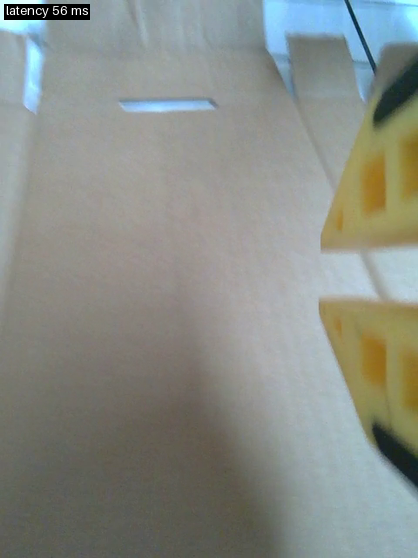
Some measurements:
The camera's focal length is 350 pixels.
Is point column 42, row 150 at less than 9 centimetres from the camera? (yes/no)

no

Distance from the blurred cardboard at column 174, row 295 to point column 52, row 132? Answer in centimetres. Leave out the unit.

12.7

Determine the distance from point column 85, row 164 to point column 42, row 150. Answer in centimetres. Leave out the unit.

2.7

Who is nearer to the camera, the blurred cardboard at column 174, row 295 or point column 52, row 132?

blurred cardboard at column 174, row 295

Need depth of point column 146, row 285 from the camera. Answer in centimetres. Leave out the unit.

14.8

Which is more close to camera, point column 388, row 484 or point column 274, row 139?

point column 388, row 484

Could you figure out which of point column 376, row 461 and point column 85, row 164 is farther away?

point column 85, row 164

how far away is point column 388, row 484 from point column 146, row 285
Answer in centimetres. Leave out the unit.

11.6

